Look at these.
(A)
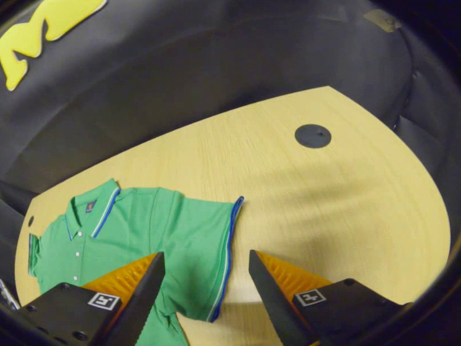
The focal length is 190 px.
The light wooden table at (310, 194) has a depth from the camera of 19.3 centimeters.
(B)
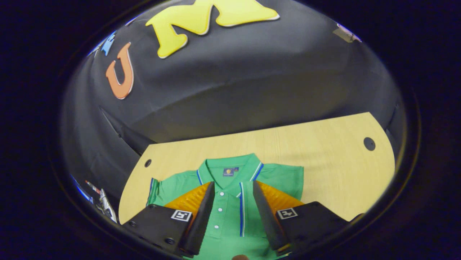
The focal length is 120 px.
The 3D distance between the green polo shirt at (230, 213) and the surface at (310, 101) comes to 38.3 centimeters.
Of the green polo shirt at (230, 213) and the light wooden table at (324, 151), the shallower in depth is the green polo shirt.
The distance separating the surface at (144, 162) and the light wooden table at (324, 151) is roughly 74.4 centimeters.
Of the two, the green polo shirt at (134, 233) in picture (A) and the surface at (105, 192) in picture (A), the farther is the surface at (105, 192) in picture (A).
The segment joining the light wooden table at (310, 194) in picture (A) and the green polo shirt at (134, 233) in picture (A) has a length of 23.5 centimeters.
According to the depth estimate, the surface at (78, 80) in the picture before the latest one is 20.8 centimeters from the camera.
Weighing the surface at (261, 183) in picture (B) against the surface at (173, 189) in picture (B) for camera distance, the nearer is the surface at (261, 183) in picture (B).
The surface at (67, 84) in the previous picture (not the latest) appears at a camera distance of 20.0 centimeters.
